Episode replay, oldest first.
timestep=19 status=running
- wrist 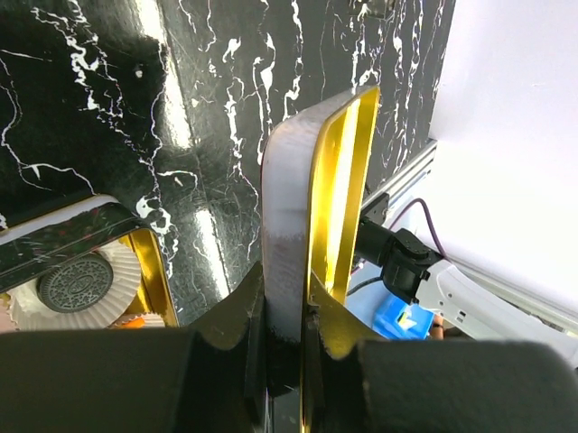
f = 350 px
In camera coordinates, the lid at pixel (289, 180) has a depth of 0.087 m.
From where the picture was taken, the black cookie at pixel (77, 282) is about 0.241 m away.
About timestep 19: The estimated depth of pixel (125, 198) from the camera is 0.263 m.
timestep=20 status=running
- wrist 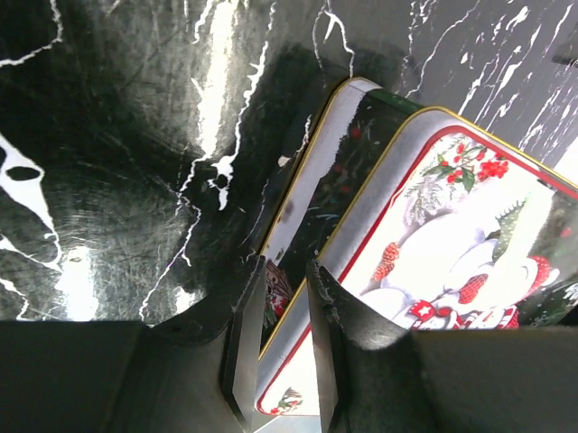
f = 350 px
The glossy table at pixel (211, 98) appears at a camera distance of 0.121 m.
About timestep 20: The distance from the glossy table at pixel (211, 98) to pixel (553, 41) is 0.303 m.
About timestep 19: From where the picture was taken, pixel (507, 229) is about 0.739 m away.
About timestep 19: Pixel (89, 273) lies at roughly 0.245 m from the camera.
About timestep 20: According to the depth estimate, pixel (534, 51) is 0.267 m from the camera.
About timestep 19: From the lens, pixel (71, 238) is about 0.205 m away.
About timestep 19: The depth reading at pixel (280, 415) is 0.109 m.
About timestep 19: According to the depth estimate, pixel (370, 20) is 0.402 m from the camera.
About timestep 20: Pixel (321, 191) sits 0.153 m from the camera.
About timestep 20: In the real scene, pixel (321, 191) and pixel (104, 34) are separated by 0.095 m, point to point.
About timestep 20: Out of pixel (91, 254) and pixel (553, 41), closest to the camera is pixel (91, 254).
